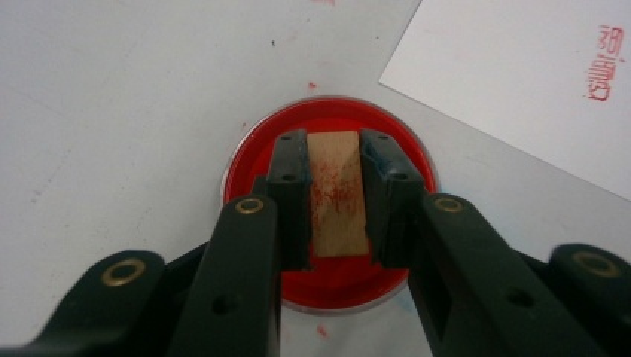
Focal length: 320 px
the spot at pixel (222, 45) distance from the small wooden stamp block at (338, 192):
93 mm
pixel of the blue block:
Not in view
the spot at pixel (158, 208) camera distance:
134 mm
